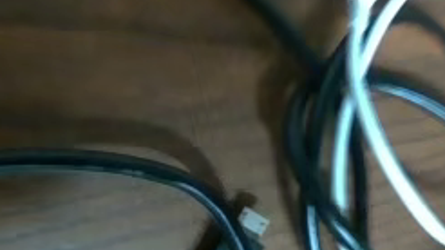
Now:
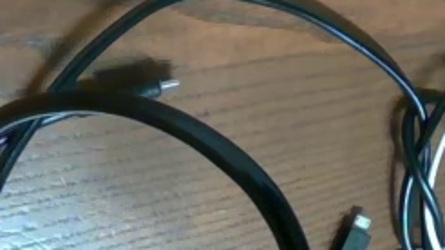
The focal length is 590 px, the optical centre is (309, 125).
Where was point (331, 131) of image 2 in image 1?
out of view
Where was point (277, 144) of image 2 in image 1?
out of view
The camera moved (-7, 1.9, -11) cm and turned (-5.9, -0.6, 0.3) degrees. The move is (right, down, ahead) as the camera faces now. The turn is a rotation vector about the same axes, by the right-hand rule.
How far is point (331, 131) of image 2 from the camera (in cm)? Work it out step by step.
In image 1: out of view, so can't triangulate
Depth by eye ≈ 23.1 cm
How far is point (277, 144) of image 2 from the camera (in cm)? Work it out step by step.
In image 1: out of view, so can't triangulate
Depth by eye ≈ 21.9 cm
